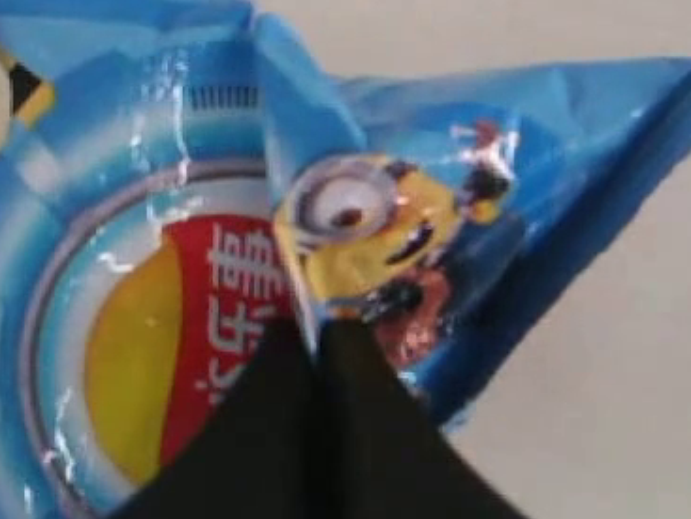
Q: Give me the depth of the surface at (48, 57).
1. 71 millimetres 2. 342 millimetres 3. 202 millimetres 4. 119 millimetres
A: 4
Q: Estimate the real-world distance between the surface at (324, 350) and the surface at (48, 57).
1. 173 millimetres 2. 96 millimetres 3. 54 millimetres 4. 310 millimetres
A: 3
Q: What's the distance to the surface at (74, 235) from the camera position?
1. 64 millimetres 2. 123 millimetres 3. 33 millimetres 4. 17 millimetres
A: 2
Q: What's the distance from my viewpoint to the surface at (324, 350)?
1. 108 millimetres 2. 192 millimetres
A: 1
